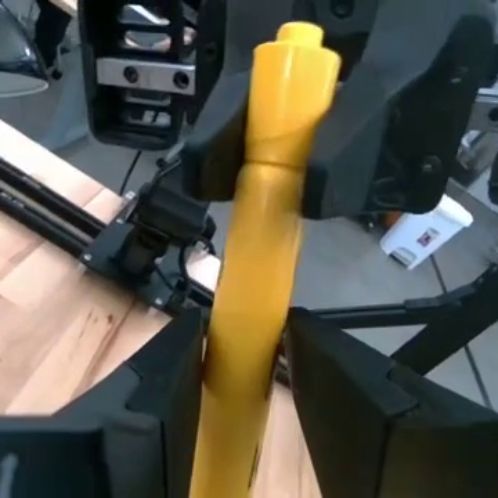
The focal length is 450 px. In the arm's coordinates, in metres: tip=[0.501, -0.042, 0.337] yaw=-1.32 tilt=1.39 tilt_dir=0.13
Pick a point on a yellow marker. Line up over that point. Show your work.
Yellow marker: pixel (293, 64)
Where the gripper would land: (248, 331)
Gap right in the image ≈ -0.026 m (measured parallel to the ground, though from here the point appears right of the landing spot)
Gap up in the image ≈ 0.009 m
Image right, in the arm's axes = (cos(yaw), sin(yaw)) = (cos(-1.32), sin(-1.32)) = (0.248, -0.969)
Image up, in the arm's axes = (-sin(yaw), cos(yaw)) = (0.969, 0.248)
Move = gap right × image right + gap up × image up = -0.026 × (0.248, -0.969) + 0.009 × (0.969, 0.248) = (0.002, 0.027) m
Target = tip + move = (0.501, -0.042) + (0.002, 0.027) = (0.503, -0.015) m
Length of the move = √(0.002² + 0.027²) = 0.027 m
Lined up already (within 0.02 m)? 0.027 ≥ 0.02, so no
